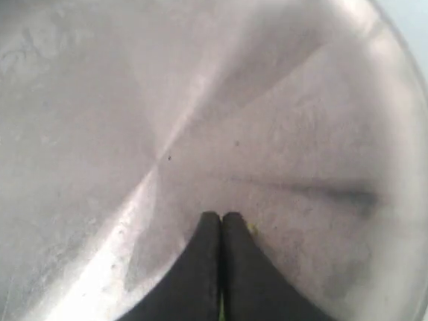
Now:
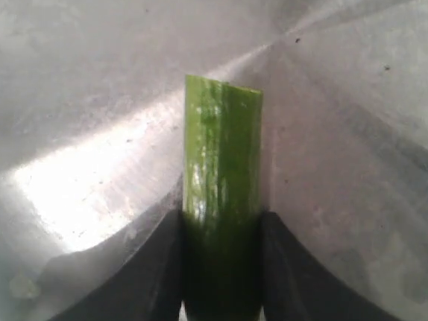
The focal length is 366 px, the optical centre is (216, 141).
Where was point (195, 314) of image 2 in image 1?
moved
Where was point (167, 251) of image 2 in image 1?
on the gripper
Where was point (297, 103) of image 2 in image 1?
[187, 198]
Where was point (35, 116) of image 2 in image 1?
[1, 281]
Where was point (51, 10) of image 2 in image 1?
out of view
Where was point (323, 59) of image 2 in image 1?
[194, 162]
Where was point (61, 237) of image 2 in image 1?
out of view
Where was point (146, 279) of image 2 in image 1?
on the gripper
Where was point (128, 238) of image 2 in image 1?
out of view
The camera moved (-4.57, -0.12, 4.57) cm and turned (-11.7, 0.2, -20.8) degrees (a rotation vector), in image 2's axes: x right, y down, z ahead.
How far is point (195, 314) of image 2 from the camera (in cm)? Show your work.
Match in image 1: it moved, so can't triangulate
Depth by eye ≈ 10.6 cm
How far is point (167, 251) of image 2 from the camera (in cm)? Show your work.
Match in image 1: it moves with the camera, so can't triangulate
Depth by eye ≈ 9.1 cm
